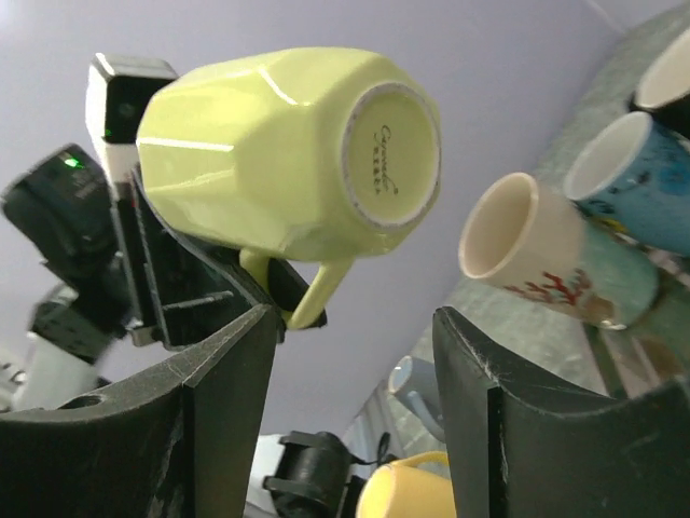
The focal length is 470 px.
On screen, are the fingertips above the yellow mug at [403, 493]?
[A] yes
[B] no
A
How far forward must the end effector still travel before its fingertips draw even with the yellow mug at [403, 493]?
11 mm
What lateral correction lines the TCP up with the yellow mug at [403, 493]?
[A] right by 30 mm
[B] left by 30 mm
A
